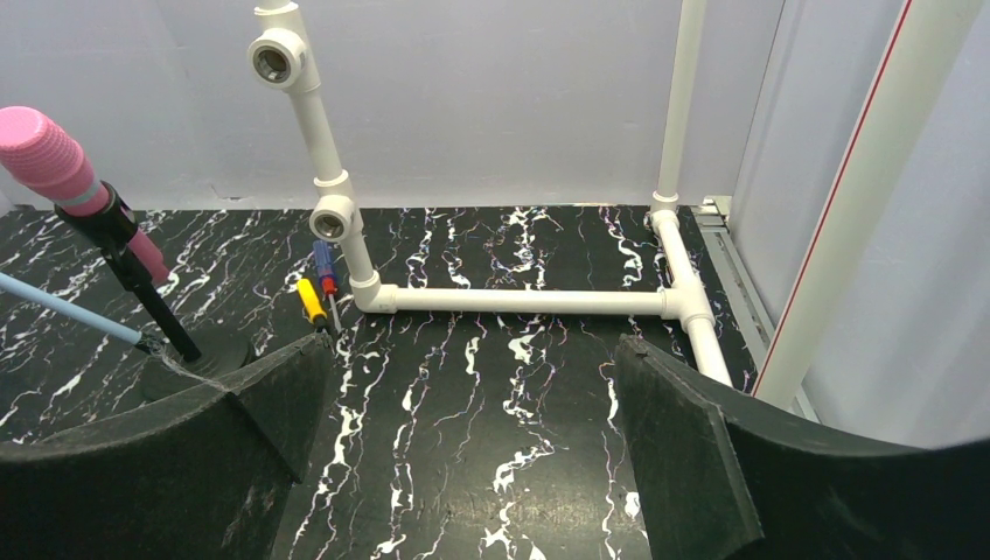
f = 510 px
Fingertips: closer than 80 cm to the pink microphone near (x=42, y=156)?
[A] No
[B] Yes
B
